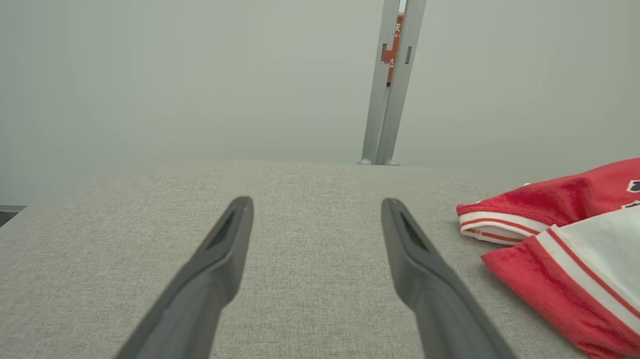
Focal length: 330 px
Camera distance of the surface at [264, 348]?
The camera is 0.201 m from the surface at [264, 348].

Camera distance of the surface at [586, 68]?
The camera is 0.714 m from the surface at [586, 68].

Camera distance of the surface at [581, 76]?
The camera is 0.723 m from the surface at [581, 76].

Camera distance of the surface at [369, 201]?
The camera is 0.363 m from the surface at [369, 201].

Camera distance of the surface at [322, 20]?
The camera is 0.636 m from the surface at [322, 20].

